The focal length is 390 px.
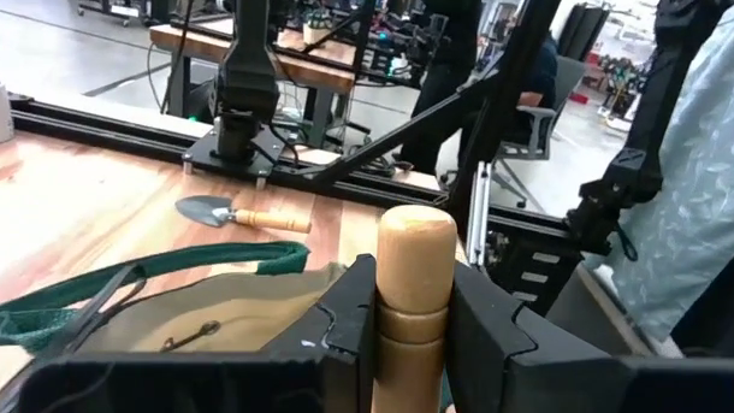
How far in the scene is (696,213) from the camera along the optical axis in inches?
67.39

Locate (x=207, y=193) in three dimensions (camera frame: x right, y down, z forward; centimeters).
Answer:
(-21.8, -1.8, 53.4)

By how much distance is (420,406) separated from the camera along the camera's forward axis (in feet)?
0.29

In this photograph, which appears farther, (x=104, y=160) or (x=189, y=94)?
(x=189, y=94)

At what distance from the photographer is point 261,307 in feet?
0.69

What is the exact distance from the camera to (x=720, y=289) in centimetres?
171.6

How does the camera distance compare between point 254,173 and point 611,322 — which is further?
point 611,322

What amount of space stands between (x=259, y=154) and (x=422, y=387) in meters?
0.58

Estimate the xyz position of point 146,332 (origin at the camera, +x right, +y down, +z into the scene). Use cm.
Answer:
(-9.8, 5.6, 17.0)

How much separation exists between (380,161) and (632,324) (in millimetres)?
2021

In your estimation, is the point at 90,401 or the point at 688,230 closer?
the point at 90,401

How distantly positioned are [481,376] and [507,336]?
1.3 centimetres

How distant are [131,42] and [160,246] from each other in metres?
4.68

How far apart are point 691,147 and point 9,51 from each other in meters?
4.65

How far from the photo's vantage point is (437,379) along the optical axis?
3.52 inches

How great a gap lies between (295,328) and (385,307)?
0.081 feet

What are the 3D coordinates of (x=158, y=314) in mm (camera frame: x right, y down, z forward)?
(-94, 49, 174)

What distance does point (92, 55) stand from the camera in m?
3.54

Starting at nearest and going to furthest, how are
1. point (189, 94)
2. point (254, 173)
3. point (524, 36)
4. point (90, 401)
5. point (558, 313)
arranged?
1. point (90, 401)
2. point (524, 36)
3. point (254, 173)
4. point (189, 94)
5. point (558, 313)

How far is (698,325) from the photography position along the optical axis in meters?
1.79

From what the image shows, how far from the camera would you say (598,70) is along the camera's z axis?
5.27 metres

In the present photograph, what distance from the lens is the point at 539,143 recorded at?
2795 millimetres

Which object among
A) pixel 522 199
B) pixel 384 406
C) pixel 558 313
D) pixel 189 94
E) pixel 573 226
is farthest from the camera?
pixel 522 199
